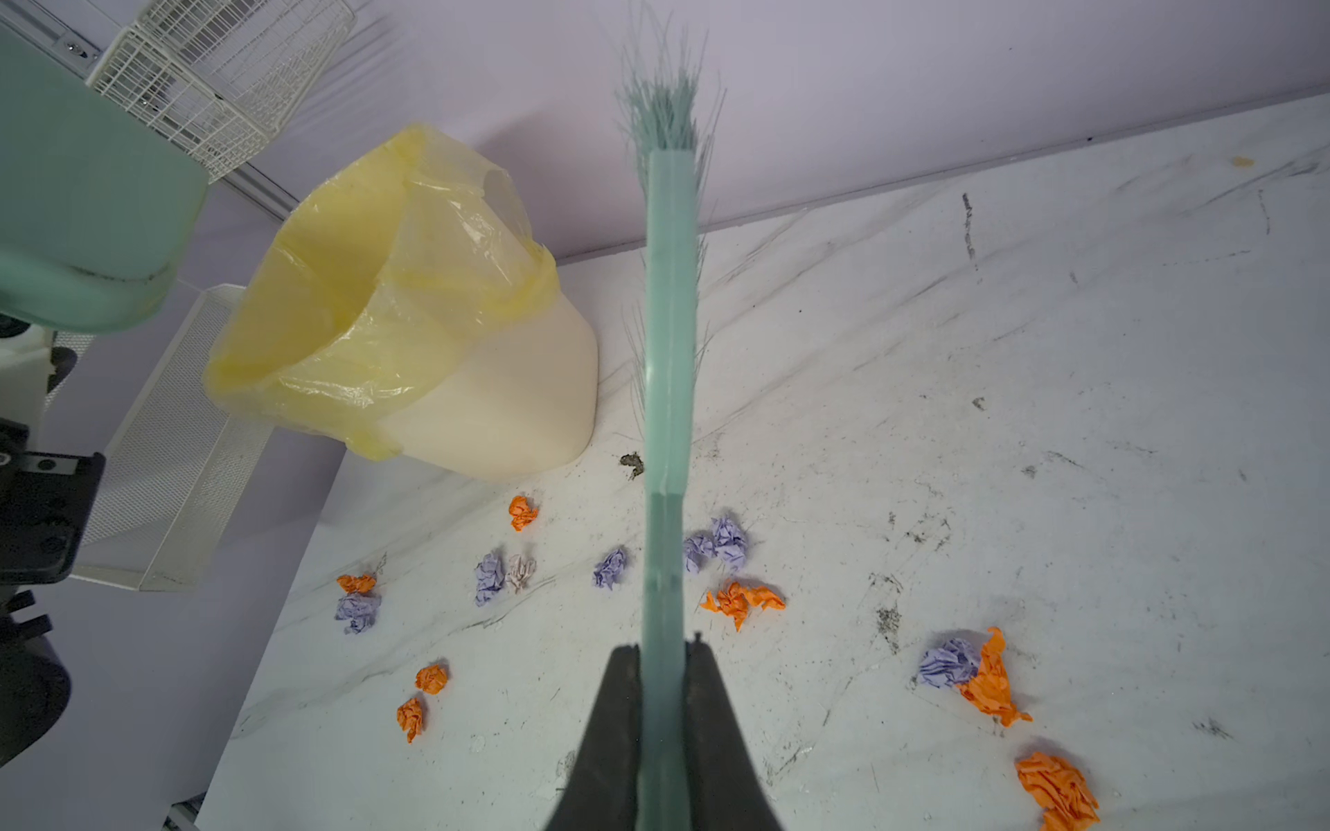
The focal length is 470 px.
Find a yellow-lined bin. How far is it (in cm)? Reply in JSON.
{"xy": [431, 323], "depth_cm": 32.3}
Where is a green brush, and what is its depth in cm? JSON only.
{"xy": [670, 361], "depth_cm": 9.6}
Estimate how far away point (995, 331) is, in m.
0.37
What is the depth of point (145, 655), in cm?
56.3
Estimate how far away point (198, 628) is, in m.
0.60
